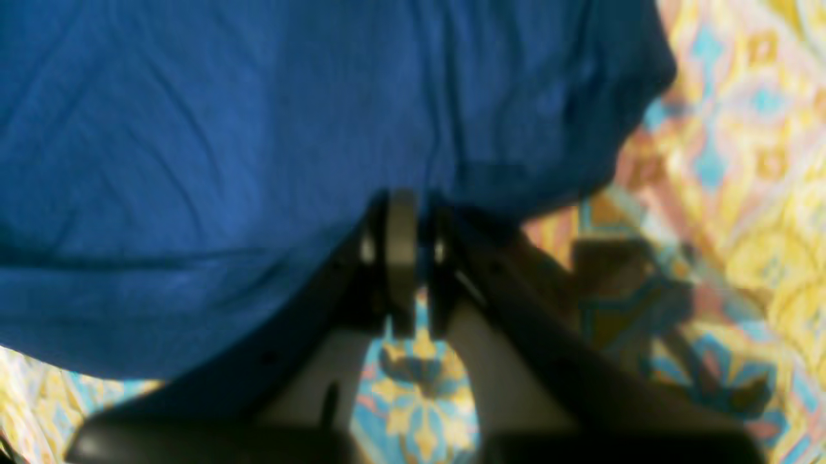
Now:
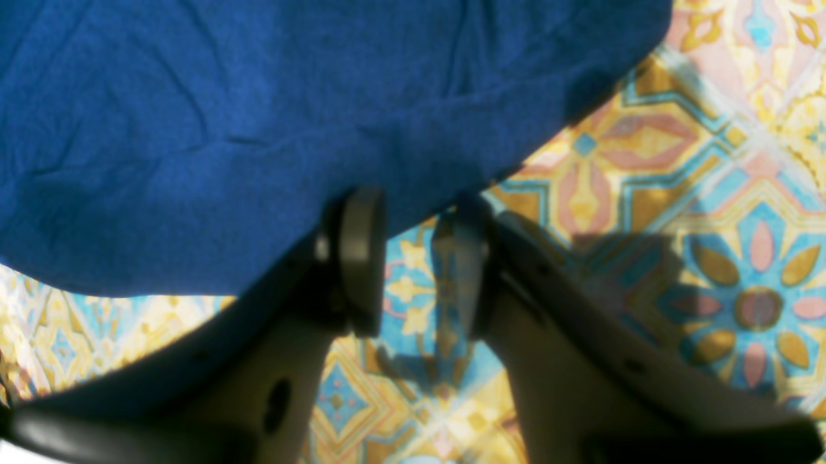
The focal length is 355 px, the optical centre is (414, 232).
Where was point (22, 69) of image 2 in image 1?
[20, 153]
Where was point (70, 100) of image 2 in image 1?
[68, 187]
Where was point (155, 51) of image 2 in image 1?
[152, 149]
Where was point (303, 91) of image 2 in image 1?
[293, 200]
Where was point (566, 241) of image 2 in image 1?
hidden
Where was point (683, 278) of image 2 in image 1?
hidden
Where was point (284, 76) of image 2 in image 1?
[275, 184]
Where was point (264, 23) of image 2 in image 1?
[255, 134]
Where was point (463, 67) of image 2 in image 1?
[440, 192]
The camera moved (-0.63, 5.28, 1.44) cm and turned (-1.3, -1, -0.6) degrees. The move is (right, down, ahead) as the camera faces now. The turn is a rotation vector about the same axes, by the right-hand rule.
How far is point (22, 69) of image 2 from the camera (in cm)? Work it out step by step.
Same point in image 1: (20, 153)
Lens distortion: too large to triangulate
Depth ≈ 26.5 cm
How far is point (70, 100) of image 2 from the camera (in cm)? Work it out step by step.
Same point in image 1: (68, 187)
Lens distortion: small
With the camera's turn undone = (68, 187) rotated by (1.3, 1, 0.6) degrees = (79, 176)
Parallax in y = 176 − 100 = 76 px
Pixels from centre = 176 − 232 = -56 px
Depth = (focal length × move down − pixels from centre × move ahead) ÷ parallax = (355 × 5.28 − (-56) × 1.44) ÷ 76 = (1874.4 − (-80.64)) ÷ 76 = 1955.04 ÷ 76 = 25.7 cm
